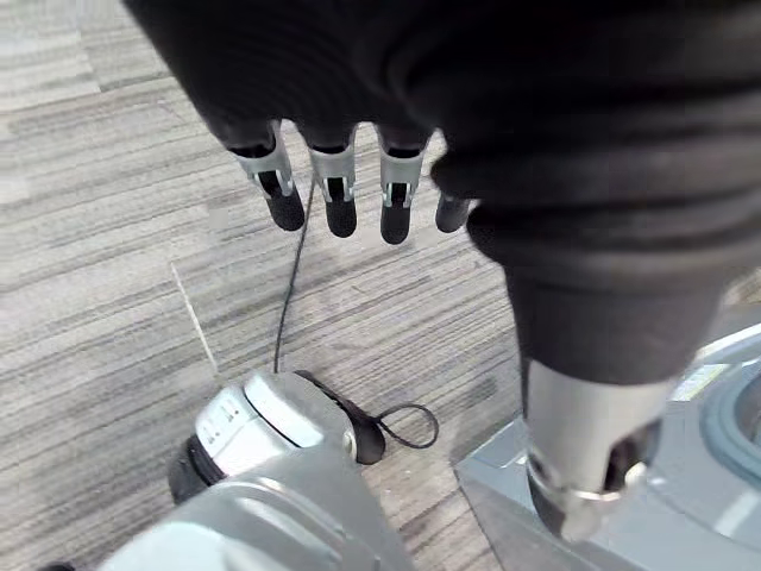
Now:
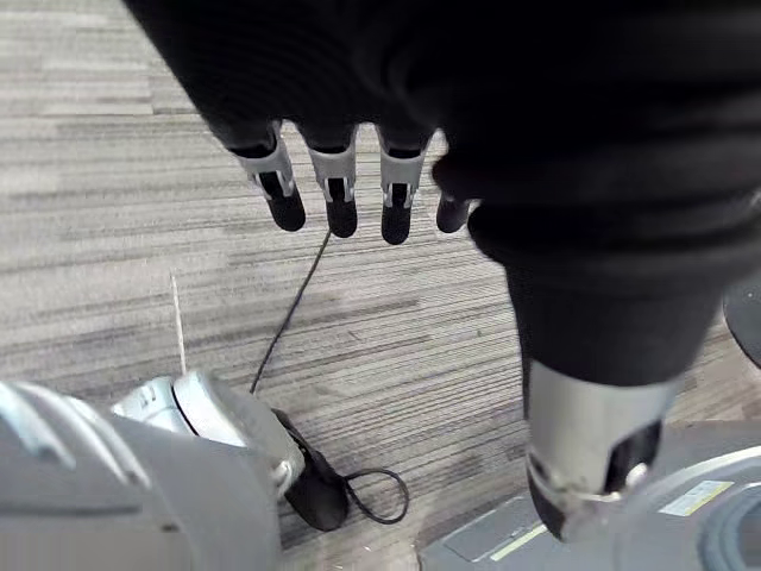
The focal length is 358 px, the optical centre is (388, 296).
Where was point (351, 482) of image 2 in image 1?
[383, 420]
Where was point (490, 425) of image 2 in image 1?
[499, 348]
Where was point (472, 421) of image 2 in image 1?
[483, 348]
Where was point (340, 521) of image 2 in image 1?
[381, 454]
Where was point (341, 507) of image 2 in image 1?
[379, 442]
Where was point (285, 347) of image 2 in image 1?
[296, 312]
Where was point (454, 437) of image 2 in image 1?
[468, 365]
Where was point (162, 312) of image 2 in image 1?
[171, 300]
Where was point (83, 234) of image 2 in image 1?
[71, 237]
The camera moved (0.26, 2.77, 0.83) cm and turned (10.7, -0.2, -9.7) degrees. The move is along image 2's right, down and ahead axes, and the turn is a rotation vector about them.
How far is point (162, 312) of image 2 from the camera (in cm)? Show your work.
In image 1: (171, 300)
Lens distortion: small
Without the rotation = (171, 300) rotated by (-10.7, 0.2, 9.7) degrees = (167, 330)
Disparity in y = 330 - 312 = 18 px
Pixels from centre = 330 - 296 = 34 px
Depth = (focal length · move down - pixels from centre · move ahead) / disparity = (358 · 2.77 - 34 · 0.83) / 18 = (991.66 - 28.22) / 18 = 963.44 / 18 = 53.5 cm
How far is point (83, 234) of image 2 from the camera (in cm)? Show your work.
In image 1: (71, 237)
Lens distortion: small
Without the rotation = (71, 237) rotated by (-10.7, 0.2, 9.7) degrees = (90, 253)
Disparity in y = 253 - 234 = 19 px
Pixels from centre = 253 - 296 = -43 px
Depth = (focal length · move down - pixels from centre · move ahead) / disparity = (358 · 2.77 - (-43) · 0.83) / 19 = (991.66 - (-35.69)) / 19 = 1027.35 / 19 = 54.1 cm
